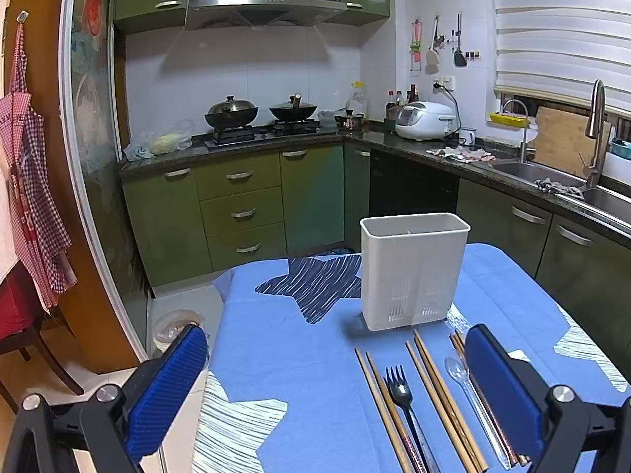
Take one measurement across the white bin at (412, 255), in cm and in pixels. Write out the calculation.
Real size: about 16.3 cm
Edges: (415, 214), (416, 323)
Apparent size = sqrt((416 - 415)^2 + (323 - 214)^2) = 109 px
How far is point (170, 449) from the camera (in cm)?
83.3
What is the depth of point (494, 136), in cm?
144.7
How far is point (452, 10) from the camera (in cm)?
138.6
